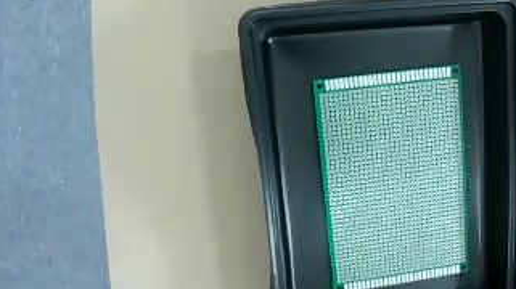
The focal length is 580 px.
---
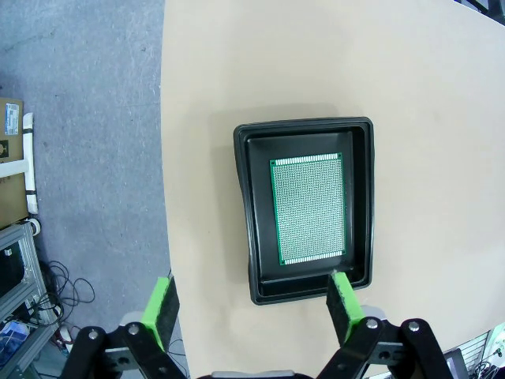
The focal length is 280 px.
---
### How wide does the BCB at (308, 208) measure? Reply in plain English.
8 centimeters wide.

